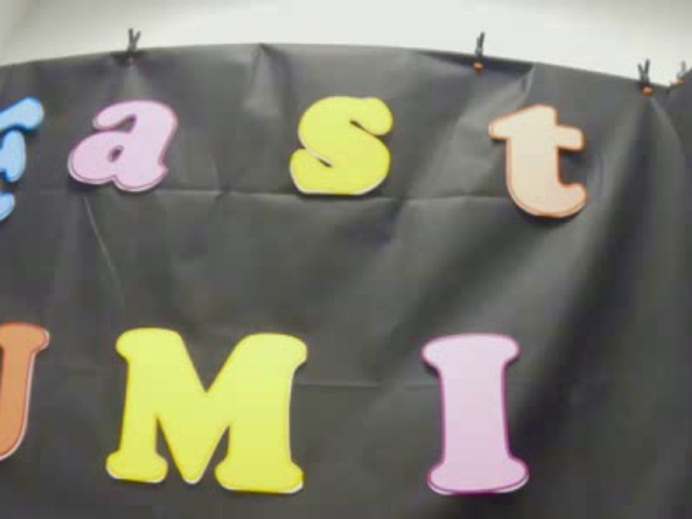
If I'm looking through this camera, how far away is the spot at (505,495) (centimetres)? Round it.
It's roughly 82 centimetres from the lens.
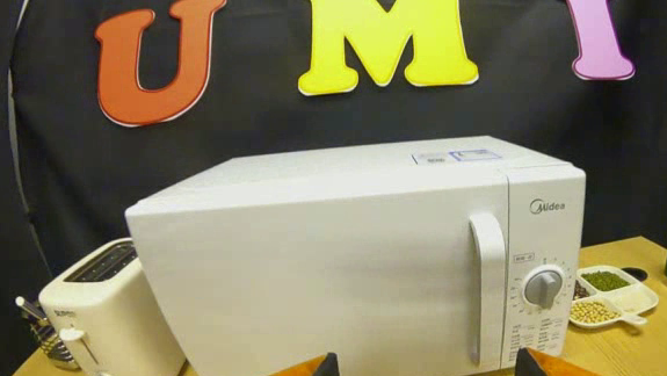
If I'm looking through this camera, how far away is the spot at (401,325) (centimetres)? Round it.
It's roughly 29 centimetres from the lens.
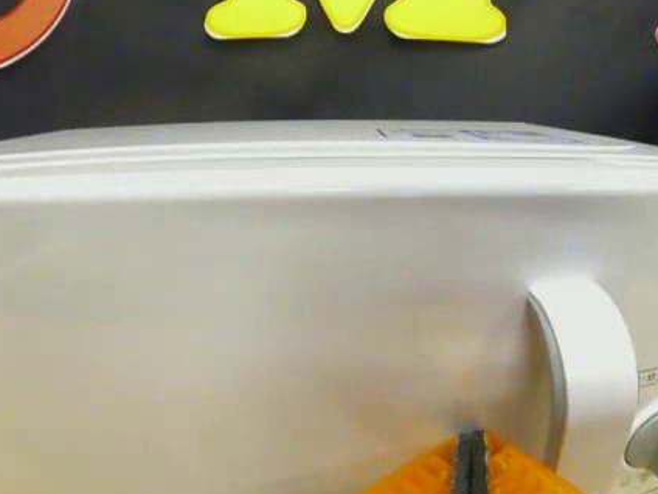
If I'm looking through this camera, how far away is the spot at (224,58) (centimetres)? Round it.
It's roughly 50 centimetres from the lens.
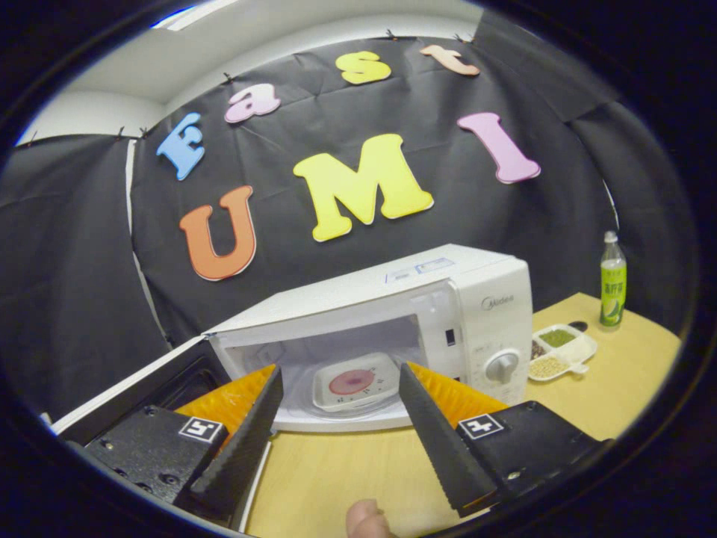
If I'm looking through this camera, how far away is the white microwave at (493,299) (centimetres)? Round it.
It's roughly 20 centimetres from the lens.
